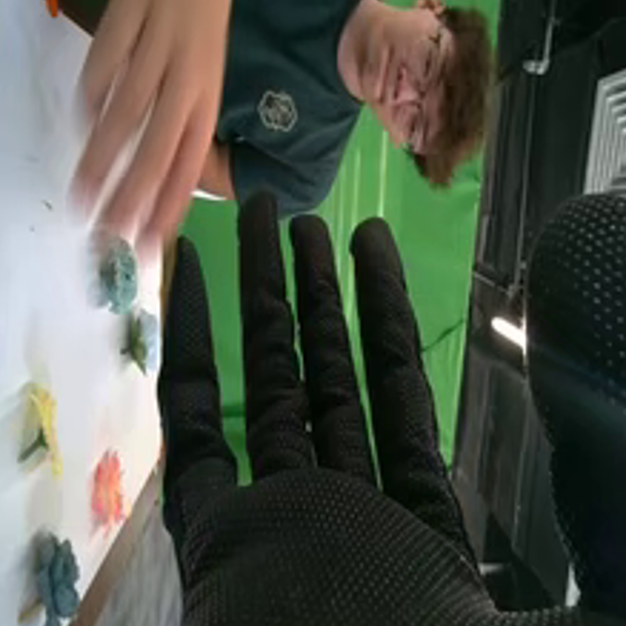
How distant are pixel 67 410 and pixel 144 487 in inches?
6.79

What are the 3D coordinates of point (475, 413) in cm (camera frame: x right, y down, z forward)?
(142.0, 49.0, 278.3)

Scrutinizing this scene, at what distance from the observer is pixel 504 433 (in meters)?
2.482

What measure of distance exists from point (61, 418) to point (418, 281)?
142.6 centimetres

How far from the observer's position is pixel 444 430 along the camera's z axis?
1613 mm

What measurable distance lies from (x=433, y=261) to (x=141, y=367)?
1360mm

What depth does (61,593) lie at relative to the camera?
24.6 centimetres

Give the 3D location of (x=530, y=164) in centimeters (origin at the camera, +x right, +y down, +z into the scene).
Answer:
(157.4, -60.7, 229.8)

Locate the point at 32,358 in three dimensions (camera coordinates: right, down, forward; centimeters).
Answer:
(-20.8, 1.9, 24.1)

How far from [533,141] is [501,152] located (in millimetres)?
284

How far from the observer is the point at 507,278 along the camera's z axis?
2.493 metres

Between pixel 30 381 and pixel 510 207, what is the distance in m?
2.877

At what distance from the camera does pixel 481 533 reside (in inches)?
106.93

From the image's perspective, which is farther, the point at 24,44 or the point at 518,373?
the point at 518,373

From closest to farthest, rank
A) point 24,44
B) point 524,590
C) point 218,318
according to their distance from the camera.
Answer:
point 24,44, point 218,318, point 524,590

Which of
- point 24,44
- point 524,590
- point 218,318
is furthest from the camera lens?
point 524,590

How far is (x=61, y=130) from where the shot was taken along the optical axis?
0.851 feet

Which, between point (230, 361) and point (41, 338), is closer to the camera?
point (41, 338)

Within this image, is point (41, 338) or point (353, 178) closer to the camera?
point (41, 338)

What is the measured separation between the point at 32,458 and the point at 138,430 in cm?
16.6

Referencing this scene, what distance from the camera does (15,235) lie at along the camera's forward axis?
22.3cm

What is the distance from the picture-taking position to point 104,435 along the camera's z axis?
0.336 meters

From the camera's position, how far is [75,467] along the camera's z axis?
29.3 cm
